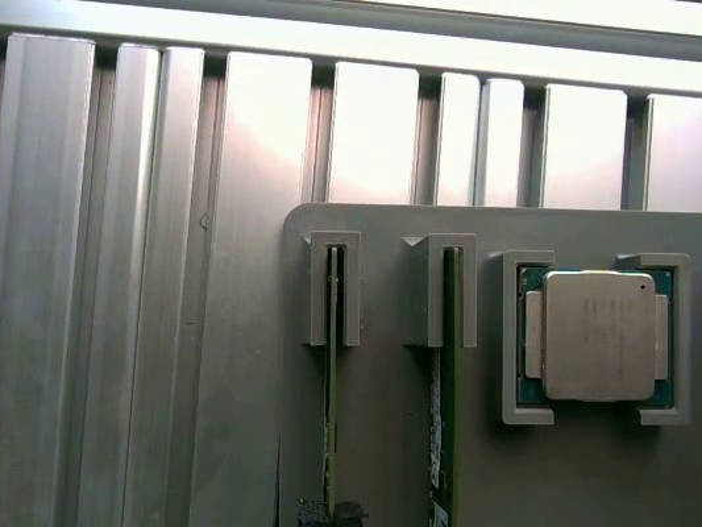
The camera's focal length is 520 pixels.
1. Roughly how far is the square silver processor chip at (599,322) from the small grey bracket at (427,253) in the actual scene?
6.3 centimeters.
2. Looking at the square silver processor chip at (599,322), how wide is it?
3.8 centimeters.
